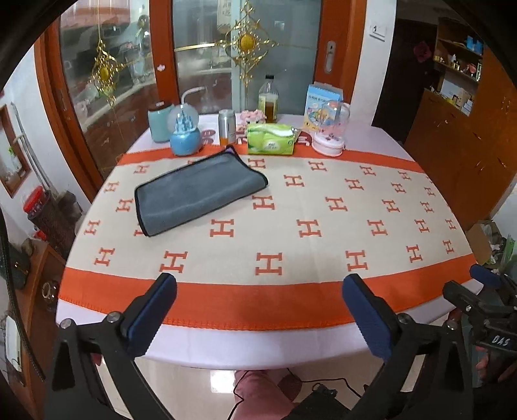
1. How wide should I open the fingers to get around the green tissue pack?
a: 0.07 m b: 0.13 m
b
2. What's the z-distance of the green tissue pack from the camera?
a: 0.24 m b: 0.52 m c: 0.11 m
b
